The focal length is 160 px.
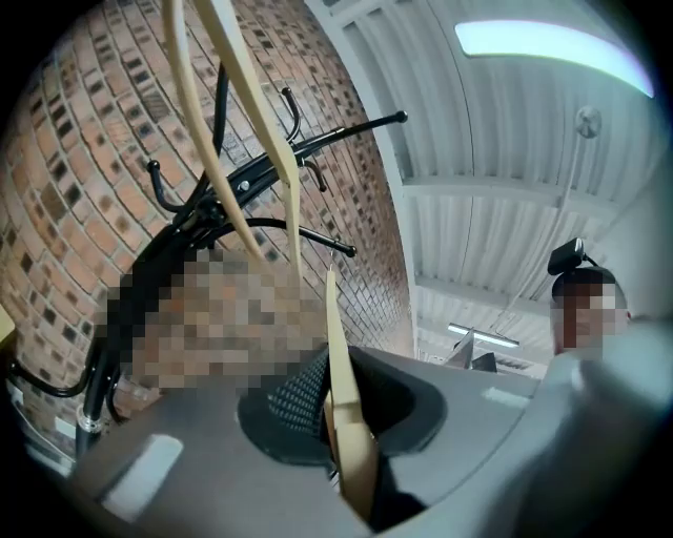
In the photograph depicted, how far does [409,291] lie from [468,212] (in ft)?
3.932

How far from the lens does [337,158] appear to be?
25.84 inches

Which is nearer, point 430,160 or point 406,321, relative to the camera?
point 430,160

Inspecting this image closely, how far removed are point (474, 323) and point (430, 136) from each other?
306.2 centimetres

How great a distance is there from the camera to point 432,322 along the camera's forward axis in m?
3.170

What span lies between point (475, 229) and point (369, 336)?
1511 millimetres

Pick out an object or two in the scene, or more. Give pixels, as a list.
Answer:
- wooden clothes hanger (339,346)

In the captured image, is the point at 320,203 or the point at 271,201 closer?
the point at 271,201

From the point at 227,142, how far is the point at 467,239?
2059 millimetres

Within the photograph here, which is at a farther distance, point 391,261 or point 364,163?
point 391,261

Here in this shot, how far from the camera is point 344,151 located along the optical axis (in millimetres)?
681

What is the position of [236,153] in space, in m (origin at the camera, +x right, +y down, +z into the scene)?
(-0.298, -0.351, 0.367)

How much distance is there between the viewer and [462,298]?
6.019 feet

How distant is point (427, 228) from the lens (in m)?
1.652

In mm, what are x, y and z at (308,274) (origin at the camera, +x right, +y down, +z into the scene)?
(-117, 20, 685)

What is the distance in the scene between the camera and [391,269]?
54.08 inches

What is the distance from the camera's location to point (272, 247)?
537 mm

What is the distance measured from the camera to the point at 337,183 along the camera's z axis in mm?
693
